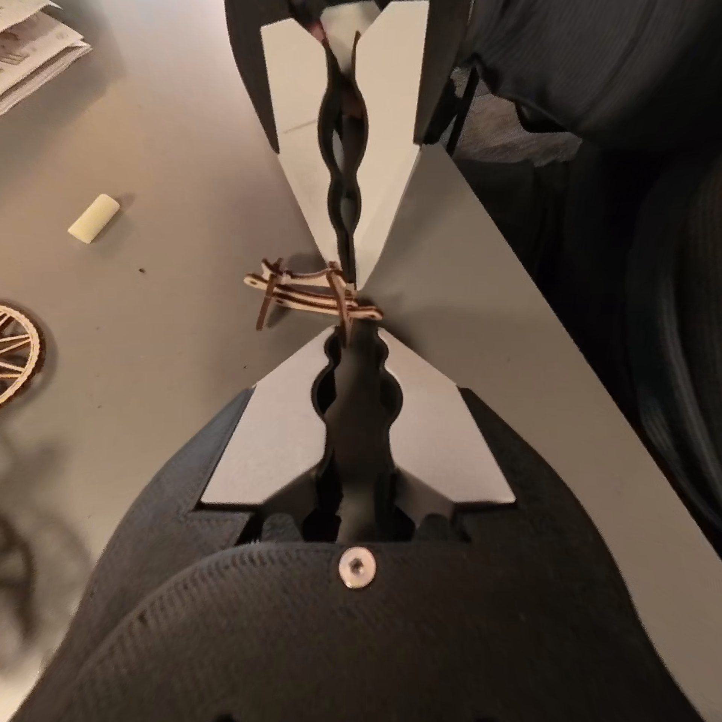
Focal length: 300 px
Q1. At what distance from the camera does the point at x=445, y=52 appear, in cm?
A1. 10.6 cm

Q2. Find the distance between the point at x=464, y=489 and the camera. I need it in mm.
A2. 67 mm

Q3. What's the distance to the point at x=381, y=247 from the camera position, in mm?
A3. 141 mm

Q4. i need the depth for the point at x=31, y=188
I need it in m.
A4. 0.170 m

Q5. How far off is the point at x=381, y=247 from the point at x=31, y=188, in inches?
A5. 8.0 in

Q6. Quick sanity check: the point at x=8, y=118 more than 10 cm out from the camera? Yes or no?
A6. yes

